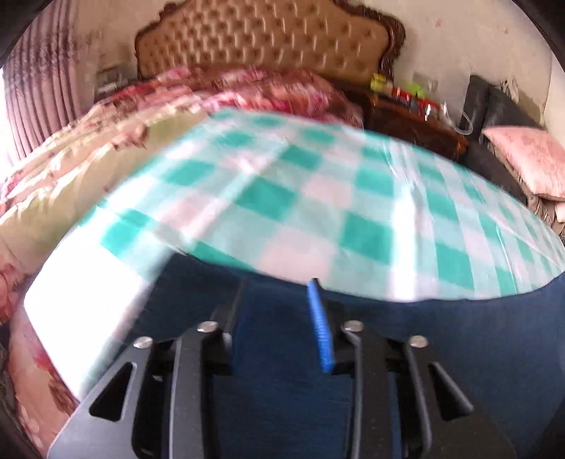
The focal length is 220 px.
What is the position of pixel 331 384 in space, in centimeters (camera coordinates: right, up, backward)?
(3.2, -9.6, -11.2)

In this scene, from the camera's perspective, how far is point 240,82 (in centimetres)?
84.6

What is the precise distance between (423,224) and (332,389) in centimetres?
21.1

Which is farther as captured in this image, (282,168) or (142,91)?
(142,91)

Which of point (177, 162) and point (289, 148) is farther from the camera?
point (289, 148)

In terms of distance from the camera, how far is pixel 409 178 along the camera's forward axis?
11.70 inches

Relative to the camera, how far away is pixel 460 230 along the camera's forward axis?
0.22 meters

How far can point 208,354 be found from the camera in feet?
0.21

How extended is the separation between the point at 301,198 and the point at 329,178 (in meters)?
0.06

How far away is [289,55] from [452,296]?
1.46 meters

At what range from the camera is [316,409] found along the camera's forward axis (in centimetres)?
10.0

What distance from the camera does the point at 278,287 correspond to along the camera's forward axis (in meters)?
0.16

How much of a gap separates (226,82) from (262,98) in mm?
427

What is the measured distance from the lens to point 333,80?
3.470 feet

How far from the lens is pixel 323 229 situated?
208 mm

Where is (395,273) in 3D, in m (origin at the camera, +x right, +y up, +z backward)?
(0.103, -0.037, -0.178)

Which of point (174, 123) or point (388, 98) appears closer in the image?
point (174, 123)

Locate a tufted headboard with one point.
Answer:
(268, 38)

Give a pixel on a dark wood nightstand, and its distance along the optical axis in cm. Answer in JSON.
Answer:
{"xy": [413, 119], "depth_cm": 78.1}
